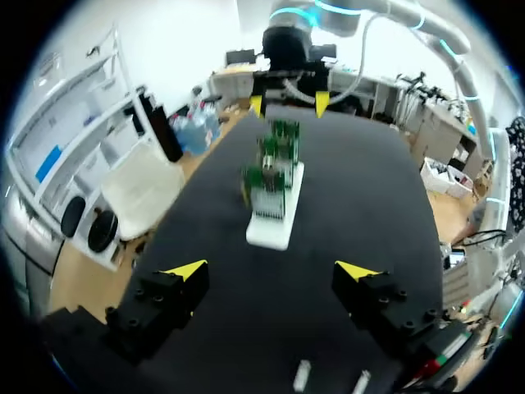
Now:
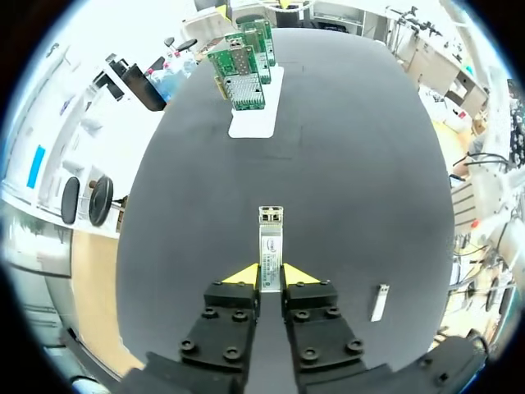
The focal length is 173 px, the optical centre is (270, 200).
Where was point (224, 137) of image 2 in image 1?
[241, 241]
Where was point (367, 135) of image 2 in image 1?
[373, 249]
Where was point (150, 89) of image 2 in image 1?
[171, 135]
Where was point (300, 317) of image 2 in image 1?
on the gripper
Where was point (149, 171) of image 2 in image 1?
[164, 249]
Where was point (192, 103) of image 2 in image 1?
[212, 187]
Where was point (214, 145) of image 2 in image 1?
[231, 246]
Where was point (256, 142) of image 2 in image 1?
[271, 253]
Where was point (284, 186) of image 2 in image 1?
[292, 299]
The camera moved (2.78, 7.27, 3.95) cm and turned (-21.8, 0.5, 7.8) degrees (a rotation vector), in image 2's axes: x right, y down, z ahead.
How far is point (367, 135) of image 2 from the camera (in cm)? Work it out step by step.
Match in image 1: (373, 249)
Lens distortion: too large to triangulate
Depth by eye ≈ 25.6 cm
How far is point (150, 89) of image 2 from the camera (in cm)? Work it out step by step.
Match in image 1: (171, 135)
Lens distortion: too large to triangulate
Depth by eye ≈ 122.6 cm
